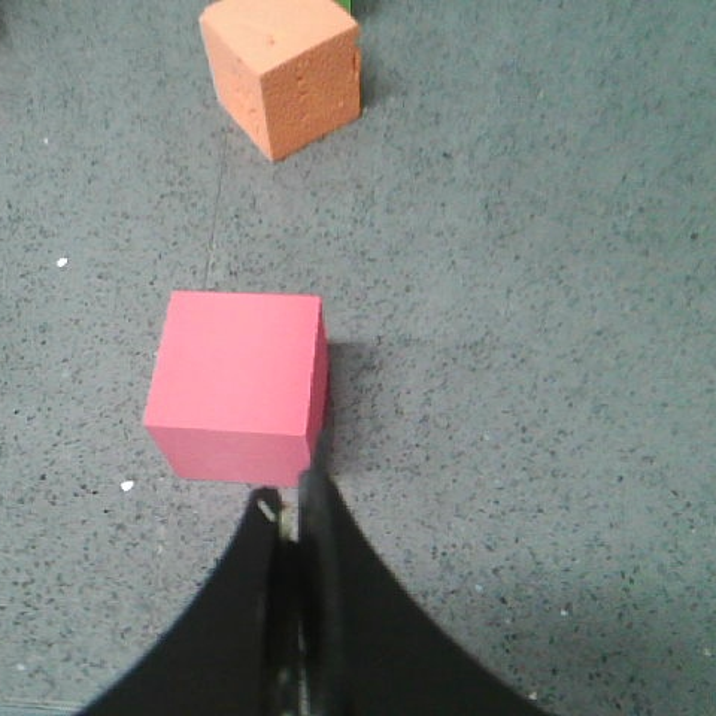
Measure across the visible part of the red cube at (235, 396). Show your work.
Actual size ≈ 8.1 cm
Opposite edges: (228, 481), (245, 294)
Size in the image = sqrt((245 - 228)^2 + (481 - 294)^2) = 188 px
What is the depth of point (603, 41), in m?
0.43
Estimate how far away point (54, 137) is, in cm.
44.1
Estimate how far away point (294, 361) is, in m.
0.28
